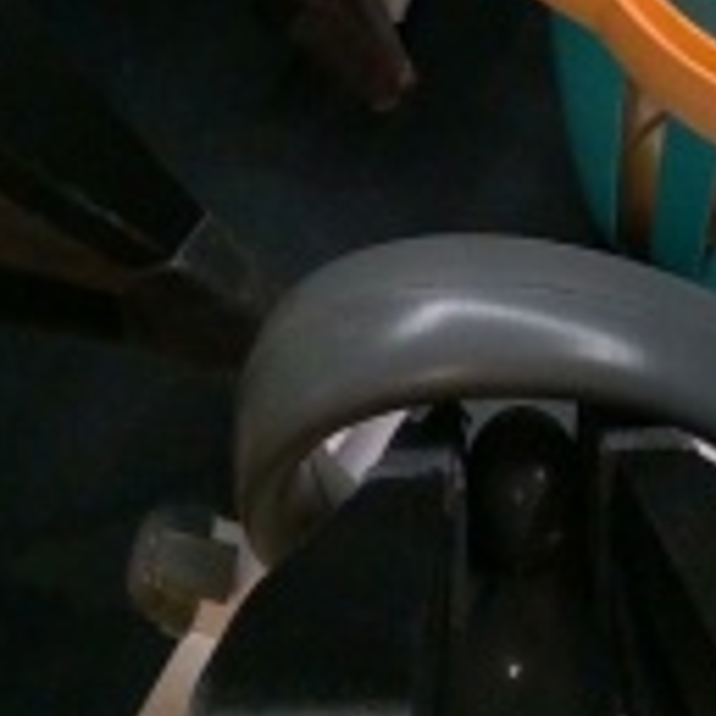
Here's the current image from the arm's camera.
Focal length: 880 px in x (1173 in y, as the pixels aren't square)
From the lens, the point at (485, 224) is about 33.6 centimetres away.
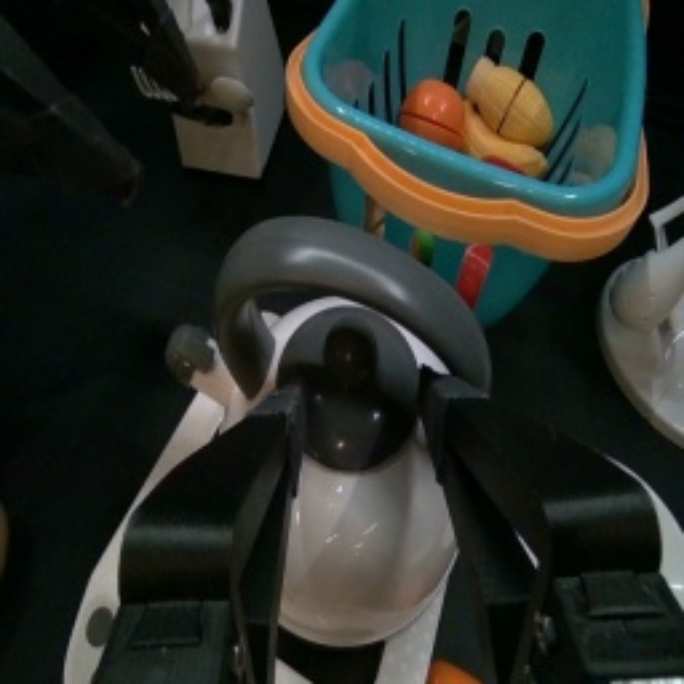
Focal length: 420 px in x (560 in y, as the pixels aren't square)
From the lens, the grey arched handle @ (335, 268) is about 10.1 centimetres away.
